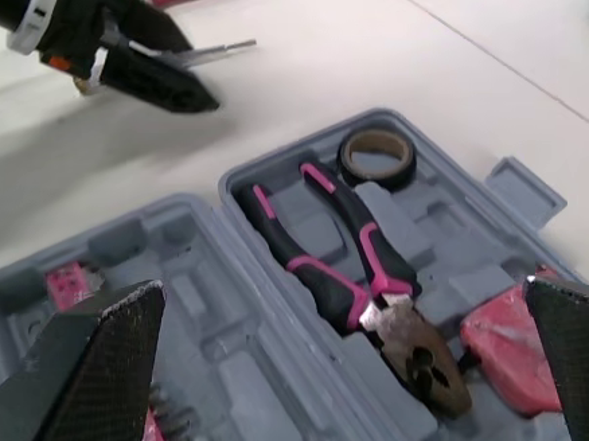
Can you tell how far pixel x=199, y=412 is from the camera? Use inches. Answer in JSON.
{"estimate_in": 8.5}
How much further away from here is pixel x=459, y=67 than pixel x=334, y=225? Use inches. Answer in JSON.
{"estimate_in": 3.9}
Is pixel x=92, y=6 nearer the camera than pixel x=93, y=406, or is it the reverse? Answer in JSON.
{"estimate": "pixel x=93, y=406"}
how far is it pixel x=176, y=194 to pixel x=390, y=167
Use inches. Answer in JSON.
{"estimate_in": 4.8}
